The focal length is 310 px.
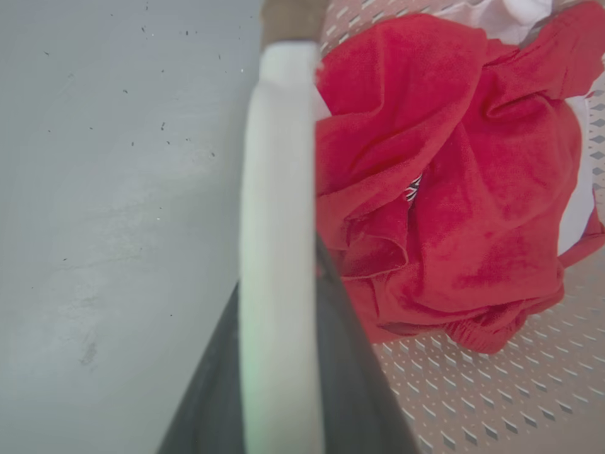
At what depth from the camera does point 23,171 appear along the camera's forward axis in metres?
0.226

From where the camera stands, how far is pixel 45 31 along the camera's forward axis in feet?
0.673

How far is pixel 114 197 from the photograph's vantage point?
23.7 cm

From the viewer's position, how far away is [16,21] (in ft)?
0.658

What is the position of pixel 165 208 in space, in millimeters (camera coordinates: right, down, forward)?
(-107, -15, 238)

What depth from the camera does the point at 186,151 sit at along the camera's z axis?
240 millimetres

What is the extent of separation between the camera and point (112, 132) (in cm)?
22.9

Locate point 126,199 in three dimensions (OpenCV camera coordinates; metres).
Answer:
(-0.138, -0.022, 0.238)

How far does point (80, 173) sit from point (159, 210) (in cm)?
6.6

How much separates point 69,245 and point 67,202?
0.112 feet

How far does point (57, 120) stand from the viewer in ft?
0.725

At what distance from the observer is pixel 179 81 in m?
0.228

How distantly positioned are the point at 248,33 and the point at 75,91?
0.136 m

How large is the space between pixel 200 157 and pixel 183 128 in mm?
25

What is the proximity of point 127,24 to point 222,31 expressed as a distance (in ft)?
0.223

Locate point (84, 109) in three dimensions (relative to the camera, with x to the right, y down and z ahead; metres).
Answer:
(-0.164, -0.088, 0.222)

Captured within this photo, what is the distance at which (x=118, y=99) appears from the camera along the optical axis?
0.224m

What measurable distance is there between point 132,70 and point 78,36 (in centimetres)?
4.3
